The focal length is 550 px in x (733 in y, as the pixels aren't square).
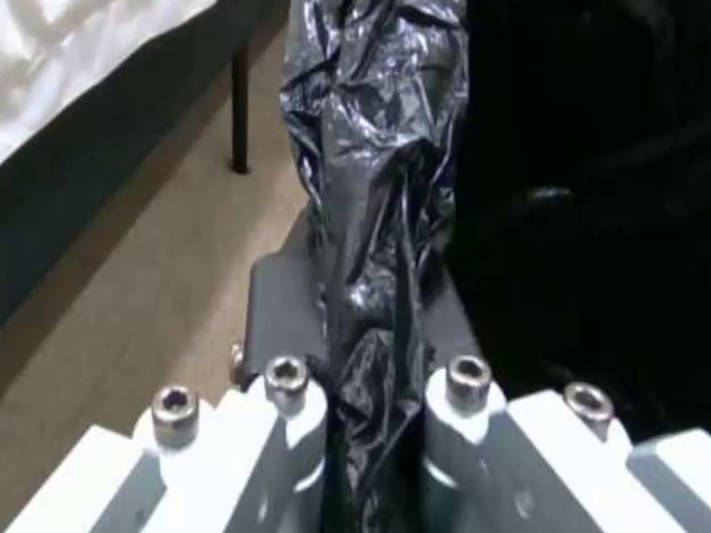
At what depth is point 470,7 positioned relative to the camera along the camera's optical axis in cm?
14.8

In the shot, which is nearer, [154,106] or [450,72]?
[450,72]

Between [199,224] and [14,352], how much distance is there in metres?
0.280

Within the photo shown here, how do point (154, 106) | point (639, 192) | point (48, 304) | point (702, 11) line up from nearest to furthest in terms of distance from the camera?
point (702, 11) → point (639, 192) → point (154, 106) → point (48, 304)

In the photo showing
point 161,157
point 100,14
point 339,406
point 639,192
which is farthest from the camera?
point 161,157

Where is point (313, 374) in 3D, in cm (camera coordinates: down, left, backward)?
(1.4, 0.8, -9.9)

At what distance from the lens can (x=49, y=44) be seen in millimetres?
290

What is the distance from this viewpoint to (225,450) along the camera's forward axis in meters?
0.079

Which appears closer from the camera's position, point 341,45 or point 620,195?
point 341,45

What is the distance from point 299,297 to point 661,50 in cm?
13.3

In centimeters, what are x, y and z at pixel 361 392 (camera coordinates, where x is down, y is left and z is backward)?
(1.6, -0.1, -9.7)

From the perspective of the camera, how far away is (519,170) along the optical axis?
19.6 cm

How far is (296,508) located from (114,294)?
65.9 centimetres

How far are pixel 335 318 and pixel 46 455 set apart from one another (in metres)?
0.549

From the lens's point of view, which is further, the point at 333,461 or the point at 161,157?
the point at 161,157

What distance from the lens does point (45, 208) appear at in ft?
1.230

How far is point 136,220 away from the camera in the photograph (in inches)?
30.42

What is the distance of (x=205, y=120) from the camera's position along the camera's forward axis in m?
0.968

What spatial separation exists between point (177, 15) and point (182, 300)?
13.82 inches

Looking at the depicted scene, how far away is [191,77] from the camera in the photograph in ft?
1.910

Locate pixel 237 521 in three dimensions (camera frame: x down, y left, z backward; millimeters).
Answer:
(25, 16, -72)

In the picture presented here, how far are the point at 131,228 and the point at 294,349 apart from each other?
2.390 feet

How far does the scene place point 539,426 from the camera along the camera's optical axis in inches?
3.22
